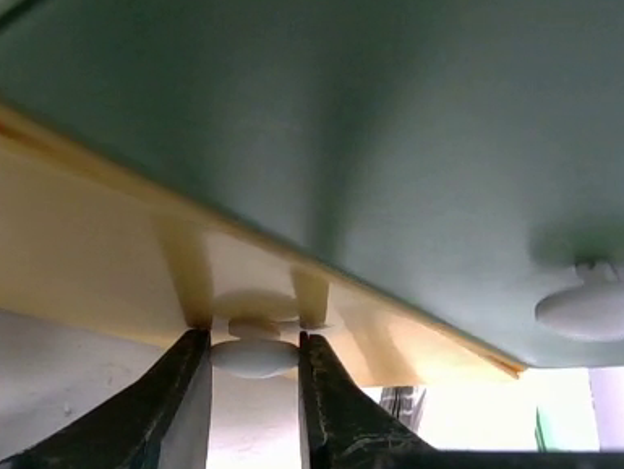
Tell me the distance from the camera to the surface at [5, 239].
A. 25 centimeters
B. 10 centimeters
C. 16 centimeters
B.

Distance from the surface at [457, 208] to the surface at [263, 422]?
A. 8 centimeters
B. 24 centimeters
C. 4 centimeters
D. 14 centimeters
D.

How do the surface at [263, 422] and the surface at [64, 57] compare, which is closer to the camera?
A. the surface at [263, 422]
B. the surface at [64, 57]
B.

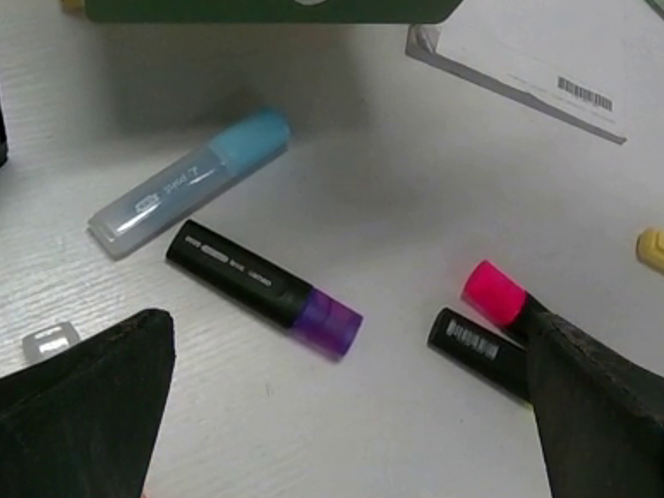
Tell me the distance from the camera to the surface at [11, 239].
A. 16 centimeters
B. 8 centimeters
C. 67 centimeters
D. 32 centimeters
D.

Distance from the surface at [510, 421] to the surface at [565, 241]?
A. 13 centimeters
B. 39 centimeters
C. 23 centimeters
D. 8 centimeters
A.

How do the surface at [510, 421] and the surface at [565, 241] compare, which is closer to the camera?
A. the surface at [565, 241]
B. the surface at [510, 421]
B.

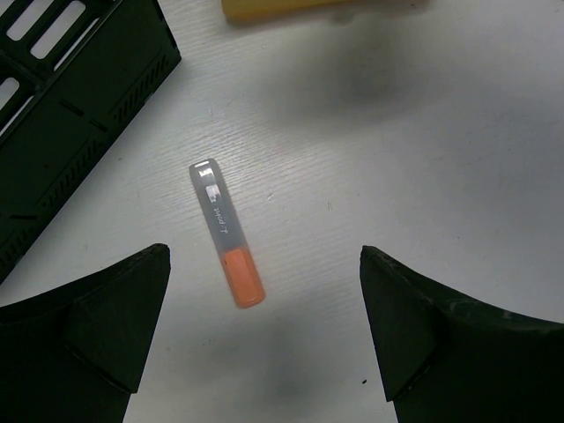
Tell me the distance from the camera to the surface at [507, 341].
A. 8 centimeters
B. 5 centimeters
B.

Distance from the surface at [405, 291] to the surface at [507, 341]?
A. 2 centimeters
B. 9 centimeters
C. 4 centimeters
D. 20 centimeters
C.

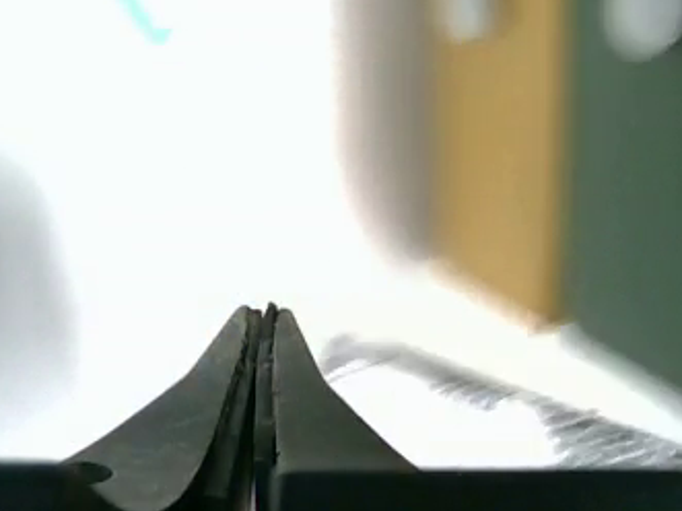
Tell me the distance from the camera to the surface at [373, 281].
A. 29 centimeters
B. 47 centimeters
A.

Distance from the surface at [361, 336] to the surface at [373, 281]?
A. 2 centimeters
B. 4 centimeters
A.

